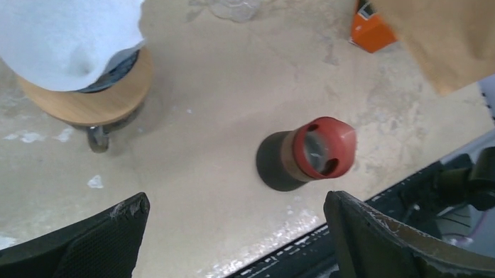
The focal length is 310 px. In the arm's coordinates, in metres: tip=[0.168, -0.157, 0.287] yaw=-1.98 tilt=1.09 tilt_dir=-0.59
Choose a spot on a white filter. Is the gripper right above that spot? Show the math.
White filter: at (62, 16)
Spot straight below the gripper: (183, 210)
Gap right in the image ≈ -0.120 m
Gap up in the image ≈ 0.143 m
Image right, in the arm's axes = (cos(yaw), sin(yaw)) = (cos(-1.98), sin(-1.98)) = (-0.398, -0.917)
Image up, in the arm's axes = (-sin(yaw), cos(yaw)) = (0.917, -0.398)
Move = gap right * image right + gap up * image up = -0.120 * (-0.398, -0.917) + 0.143 * (0.917, -0.398) = (0.179, 0.053) m
Goal = tip + move = (0.168, -0.157) + (0.179, 0.053) = (0.347, -0.104) m
Distance to move = sqrt(0.179^2 + 0.053^2) = 0.187 m
Lined up (within 0.02 m)? 0.187 >= 0.02, so no
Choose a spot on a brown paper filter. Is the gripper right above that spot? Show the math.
Brown paper filter: at (470, 20)
Spot straight below the gripper: (183, 210)
Gap right in the image ≈ 0.150 m
Gap up in the image ≈ 0.119 m
Image right, in the arm's axes = (cos(yaw), sin(yaw)) = (cos(-1.98), sin(-1.98)) = (-0.398, -0.917)
Image up, in the arm's axes = (-sin(yaw), cos(yaw)) = (0.917, -0.398)
Move = gap right * image right + gap up * image up = 0.150 * (-0.398, -0.917) + 0.119 * (0.917, -0.398) = (0.049, -0.185) m
Goal = tip + move = (0.168, -0.157) + (0.049, -0.185) = (0.217, -0.342) m
Distance to move = sqrt(0.049^2 + (-0.185)^2) = 0.191 m
Lined up (within 0.02 m)? 0.191 >= 0.02, so no
